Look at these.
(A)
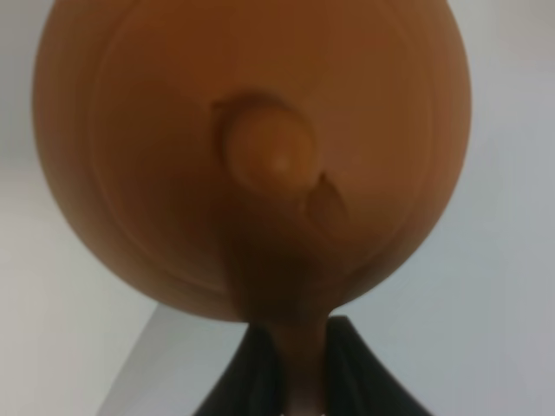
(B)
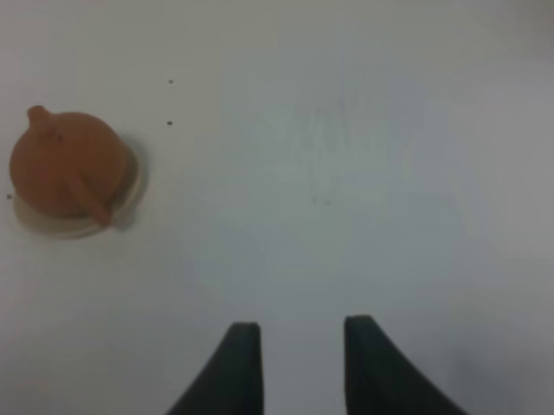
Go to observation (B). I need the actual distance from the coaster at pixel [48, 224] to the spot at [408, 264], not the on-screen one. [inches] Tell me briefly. Somewhere around 11.6 in.
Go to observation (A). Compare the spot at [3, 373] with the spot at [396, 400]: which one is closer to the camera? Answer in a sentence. The spot at [396, 400] is nearer the lens.
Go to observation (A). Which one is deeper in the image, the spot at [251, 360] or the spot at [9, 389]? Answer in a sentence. The spot at [9, 389] is further.
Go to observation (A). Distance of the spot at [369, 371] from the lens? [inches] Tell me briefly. 3.6 in, roughly.
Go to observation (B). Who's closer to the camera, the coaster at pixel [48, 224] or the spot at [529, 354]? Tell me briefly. The spot at [529, 354].
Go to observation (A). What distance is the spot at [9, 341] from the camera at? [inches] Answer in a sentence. The camera is 10.0 in from the spot at [9, 341].
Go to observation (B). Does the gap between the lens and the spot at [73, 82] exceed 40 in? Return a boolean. false
